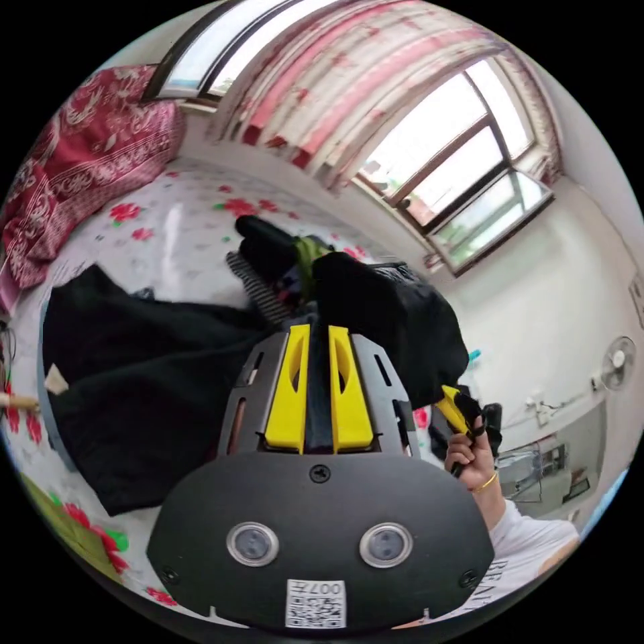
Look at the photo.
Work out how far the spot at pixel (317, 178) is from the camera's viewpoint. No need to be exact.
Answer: 110 centimetres
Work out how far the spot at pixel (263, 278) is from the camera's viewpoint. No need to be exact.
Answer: 36 centimetres
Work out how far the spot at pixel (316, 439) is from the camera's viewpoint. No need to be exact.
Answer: 28 centimetres
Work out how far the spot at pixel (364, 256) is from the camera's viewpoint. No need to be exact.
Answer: 146 centimetres
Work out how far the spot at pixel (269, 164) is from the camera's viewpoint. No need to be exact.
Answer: 95 centimetres
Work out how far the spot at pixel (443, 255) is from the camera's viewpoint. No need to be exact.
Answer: 176 centimetres
